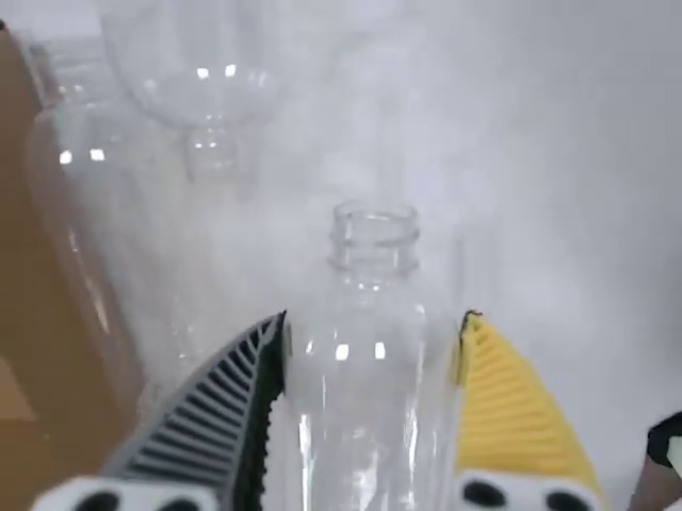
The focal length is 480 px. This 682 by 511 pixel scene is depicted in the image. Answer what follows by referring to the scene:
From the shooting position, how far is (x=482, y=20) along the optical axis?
0.140 metres

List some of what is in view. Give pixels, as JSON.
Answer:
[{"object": "box wall", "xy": [19, 352]}]

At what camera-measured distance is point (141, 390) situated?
0.204 meters

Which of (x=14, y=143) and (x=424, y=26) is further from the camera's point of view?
(x=14, y=143)

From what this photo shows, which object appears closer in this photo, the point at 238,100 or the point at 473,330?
the point at 473,330

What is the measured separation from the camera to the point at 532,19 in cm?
13.9

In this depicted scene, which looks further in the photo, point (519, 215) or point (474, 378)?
point (519, 215)

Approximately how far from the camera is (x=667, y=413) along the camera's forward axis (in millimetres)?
180

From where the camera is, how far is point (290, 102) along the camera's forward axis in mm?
156

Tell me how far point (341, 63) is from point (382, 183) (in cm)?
4.0

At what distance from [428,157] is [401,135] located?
0.011 m

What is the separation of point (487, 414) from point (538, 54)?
10.6 centimetres

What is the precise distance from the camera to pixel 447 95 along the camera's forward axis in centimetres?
14.7

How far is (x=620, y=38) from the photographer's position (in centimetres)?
13.8

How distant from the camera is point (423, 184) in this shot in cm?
15.8

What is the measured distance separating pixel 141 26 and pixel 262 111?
4.5 centimetres

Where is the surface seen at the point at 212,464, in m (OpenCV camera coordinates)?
(-0.023, 0.036, 0.085)

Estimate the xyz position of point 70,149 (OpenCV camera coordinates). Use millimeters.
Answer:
(-96, -38, 171)
